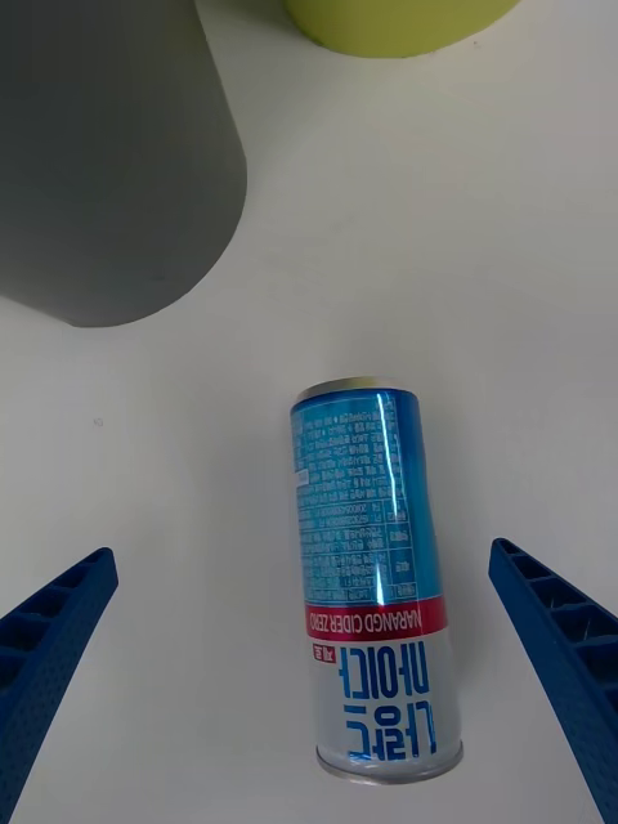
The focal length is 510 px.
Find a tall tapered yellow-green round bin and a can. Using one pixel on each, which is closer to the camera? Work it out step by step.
Tall tapered yellow-green round bin: pixel (348, 27), depth ≈ 26.8 cm
Can: pixel (380, 653), depth ≈ 16.5 cm
Comparison: 16.5 < 26.8
Answer: can
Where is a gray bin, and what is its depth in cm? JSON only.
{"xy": [121, 161], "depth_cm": 18.4}
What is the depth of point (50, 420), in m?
0.275
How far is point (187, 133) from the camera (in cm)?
20.6
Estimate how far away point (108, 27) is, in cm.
15.1
